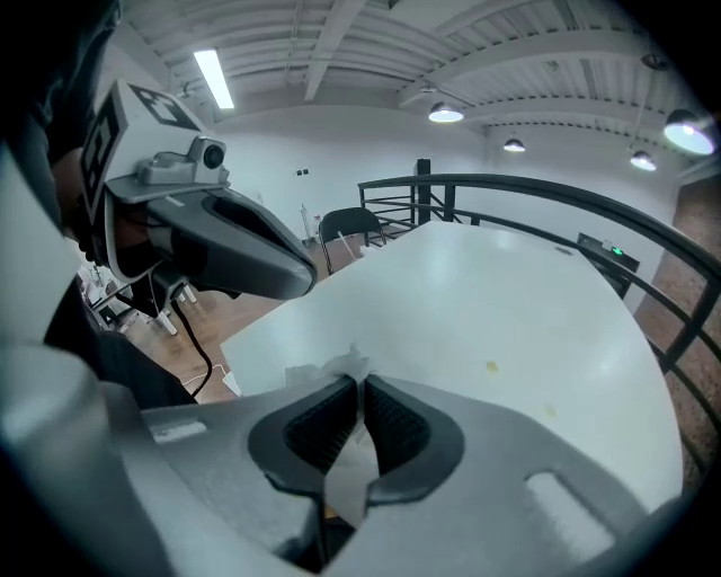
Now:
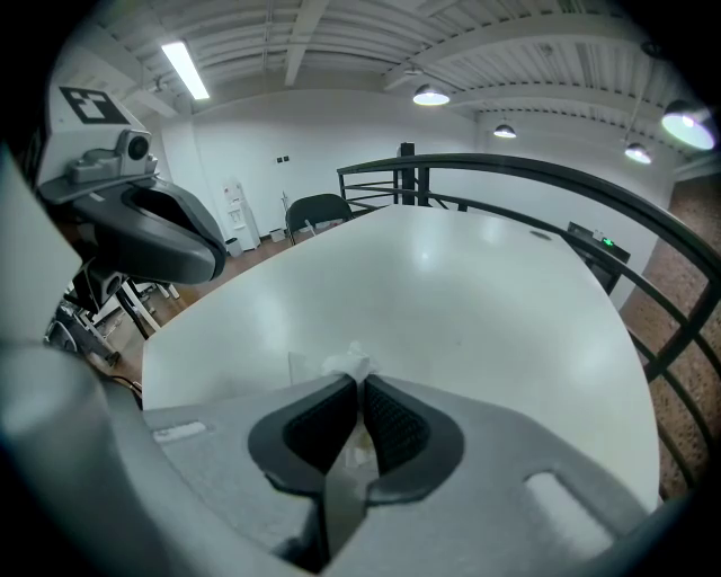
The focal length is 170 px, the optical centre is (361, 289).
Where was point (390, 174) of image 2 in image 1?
[407, 189]
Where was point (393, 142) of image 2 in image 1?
[409, 157]
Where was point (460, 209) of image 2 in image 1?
[473, 222]
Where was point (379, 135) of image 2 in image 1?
[394, 151]
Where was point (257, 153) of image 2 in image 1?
[277, 165]
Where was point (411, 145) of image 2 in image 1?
[427, 161]
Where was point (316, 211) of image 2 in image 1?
[348, 223]
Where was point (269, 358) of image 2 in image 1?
[422, 348]
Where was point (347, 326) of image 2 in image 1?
[469, 320]
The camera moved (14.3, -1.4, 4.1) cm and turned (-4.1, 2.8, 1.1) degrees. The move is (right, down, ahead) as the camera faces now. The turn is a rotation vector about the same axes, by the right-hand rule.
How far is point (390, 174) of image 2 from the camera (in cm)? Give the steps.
Match in image 1: (407, 189)
Lens distortion: too large to triangulate
Depth ≈ 334.2 cm
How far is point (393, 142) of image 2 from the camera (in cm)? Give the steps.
Match in image 1: (409, 157)
Lens distortion: too large to triangulate
Depth ≈ 298.1 cm
